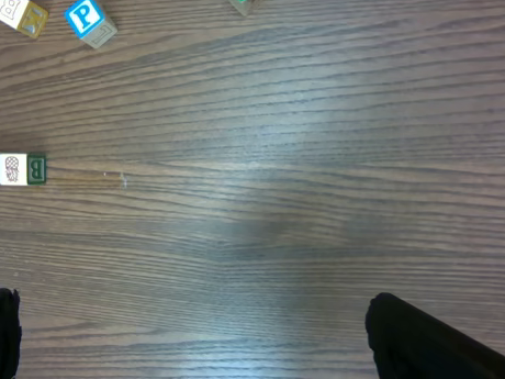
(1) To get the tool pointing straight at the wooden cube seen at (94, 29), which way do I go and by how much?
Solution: 99 millimetres to the left and 62 millimetres up should do it.
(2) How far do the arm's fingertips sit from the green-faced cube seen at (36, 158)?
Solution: 307 millimetres, roughly.
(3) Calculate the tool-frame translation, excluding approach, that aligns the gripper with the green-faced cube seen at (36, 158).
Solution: The alignment correction needed for the green-faced cube seen at (36, 158) in the gripper's own frame is 166 millimetres to the left and 55 millimetres down.
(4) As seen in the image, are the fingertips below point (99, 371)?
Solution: No.
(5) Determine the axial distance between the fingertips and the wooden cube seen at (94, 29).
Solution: Approximately 274 millimetres.
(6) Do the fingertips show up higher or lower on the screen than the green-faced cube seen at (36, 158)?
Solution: In the shot, the fingertips appear lower than the green-faced cube seen at (36, 158).
